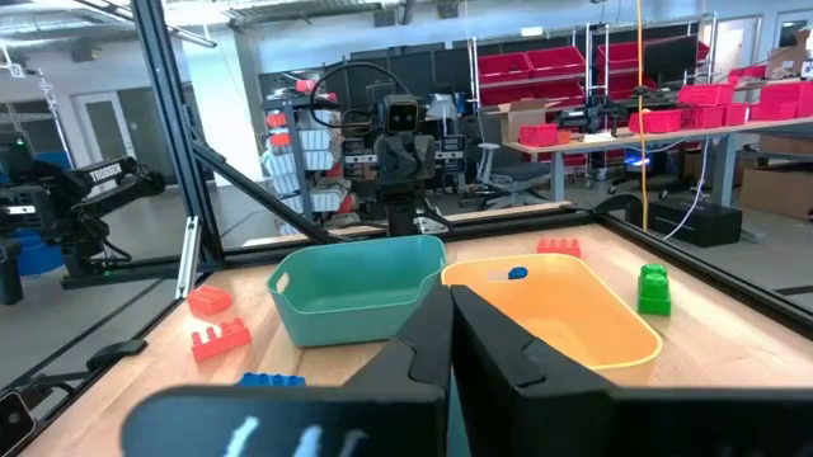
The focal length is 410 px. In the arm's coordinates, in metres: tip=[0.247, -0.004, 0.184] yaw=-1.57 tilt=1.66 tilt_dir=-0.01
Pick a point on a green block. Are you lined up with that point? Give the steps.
Green block: pixel (653, 281)
Spot straight below the gripper: below the image
Offset right in the image ~ 0.236 m
Offset up in the image ~ 0.308 m
Image right, in the arm's axes = (cos(yaw), sin(yaw)) = (cos(-1.57), sin(-1.57)) = (0.001, -1.000)
Image up, in the arm's axes = (-sin(yaw), cos(yaw)) = (1.000, 0.001)
Move = offset right * image right + offset up * image up = 0.236 * (0.001, -1.000) + 0.308 * (1.000, 0.001) = (0.308, -0.236) m
Target = tip + move = (0.247, -0.004) + (0.308, -0.236) = (0.555, -0.240) m
Distance to move = sqrt(0.308**2 + (-0.236)**2) = 0.388 m
Lined up (within 0.02 m)? 0.388 >= 0.02, so no
